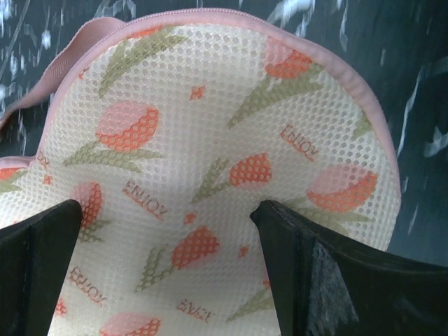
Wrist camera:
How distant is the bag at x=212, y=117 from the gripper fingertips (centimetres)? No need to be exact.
5
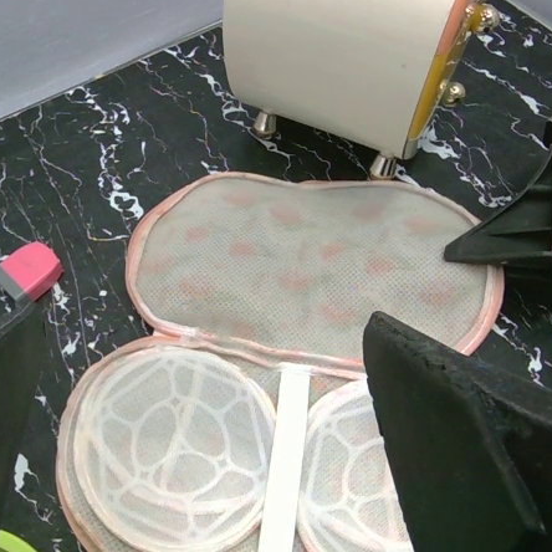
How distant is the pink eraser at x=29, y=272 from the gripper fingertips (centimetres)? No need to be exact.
35
